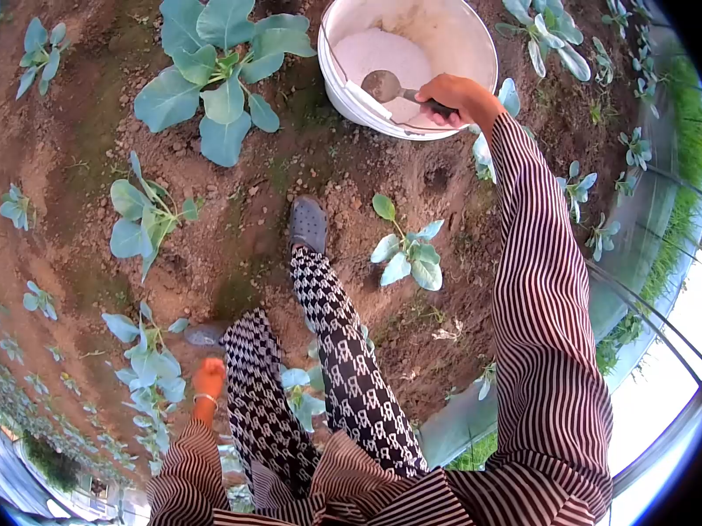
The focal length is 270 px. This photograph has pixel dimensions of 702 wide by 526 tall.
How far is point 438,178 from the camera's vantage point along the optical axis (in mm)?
807

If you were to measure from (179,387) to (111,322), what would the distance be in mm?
419

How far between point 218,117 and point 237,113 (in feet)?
0.11

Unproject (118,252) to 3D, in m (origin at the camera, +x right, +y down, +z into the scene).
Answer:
(-0.616, -0.020, 0.518)

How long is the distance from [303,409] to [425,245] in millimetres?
843

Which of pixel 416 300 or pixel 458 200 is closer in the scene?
pixel 458 200

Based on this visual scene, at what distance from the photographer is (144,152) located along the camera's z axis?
0.51 m

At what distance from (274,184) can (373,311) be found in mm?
575

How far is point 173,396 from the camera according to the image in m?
0.86

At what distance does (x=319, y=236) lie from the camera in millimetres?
782

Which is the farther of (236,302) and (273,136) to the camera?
(236,302)

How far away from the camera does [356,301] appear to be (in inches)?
38.29

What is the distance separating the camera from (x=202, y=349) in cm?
97.0

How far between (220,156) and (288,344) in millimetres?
720

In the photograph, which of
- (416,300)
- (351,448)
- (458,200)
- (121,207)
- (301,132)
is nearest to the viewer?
(351,448)

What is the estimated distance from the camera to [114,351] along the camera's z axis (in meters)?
0.90

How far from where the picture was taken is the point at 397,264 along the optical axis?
73.7 centimetres

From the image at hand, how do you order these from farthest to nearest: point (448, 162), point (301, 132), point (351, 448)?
point (448, 162) → point (301, 132) → point (351, 448)

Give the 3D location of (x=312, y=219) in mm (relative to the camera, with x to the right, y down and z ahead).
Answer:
(-110, -125, 762)

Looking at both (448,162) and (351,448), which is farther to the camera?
(448,162)

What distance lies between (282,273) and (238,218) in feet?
0.87

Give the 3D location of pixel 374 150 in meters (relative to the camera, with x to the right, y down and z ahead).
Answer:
(0.072, -0.315, 0.713)

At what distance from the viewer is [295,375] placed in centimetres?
97.3
